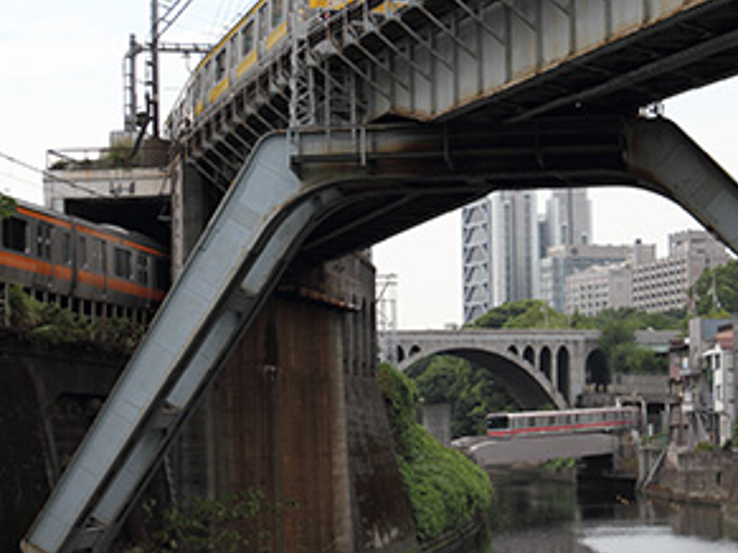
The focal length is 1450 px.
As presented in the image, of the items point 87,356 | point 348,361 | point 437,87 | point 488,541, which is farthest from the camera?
point 488,541

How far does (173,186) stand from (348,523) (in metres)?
12.6

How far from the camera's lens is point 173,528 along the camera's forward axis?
35.2m

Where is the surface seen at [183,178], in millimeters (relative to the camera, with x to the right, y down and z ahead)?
(-5227, -2777, 41599)

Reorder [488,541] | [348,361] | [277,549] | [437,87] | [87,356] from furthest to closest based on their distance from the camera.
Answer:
1. [488,541]
2. [348,361]
3. [277,549]
4. [87,356]
5. [437,87]

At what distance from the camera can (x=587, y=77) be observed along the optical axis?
79.5 feet

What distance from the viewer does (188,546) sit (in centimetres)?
3516

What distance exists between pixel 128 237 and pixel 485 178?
14408 mm

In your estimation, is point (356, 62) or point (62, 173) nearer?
point (356, 62)

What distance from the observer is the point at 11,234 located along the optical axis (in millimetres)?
32851

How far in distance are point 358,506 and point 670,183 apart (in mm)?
25733

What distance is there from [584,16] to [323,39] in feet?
29.1

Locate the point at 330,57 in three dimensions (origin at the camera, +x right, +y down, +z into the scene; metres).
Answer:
(-0.77, -4.44, 29.38)

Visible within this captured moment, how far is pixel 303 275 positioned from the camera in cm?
4566

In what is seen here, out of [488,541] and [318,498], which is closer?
[318,498]

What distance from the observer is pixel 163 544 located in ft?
114

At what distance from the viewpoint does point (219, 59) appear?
42.3 meters

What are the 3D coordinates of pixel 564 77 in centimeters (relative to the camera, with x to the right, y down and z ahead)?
(331, -338, 2432)

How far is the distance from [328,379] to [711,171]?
24.1 meters

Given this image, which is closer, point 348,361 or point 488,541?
point 348,361

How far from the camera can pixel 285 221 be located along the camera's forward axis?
28.8 meters

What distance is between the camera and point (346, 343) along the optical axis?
5206 cm

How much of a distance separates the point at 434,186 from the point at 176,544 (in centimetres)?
1141
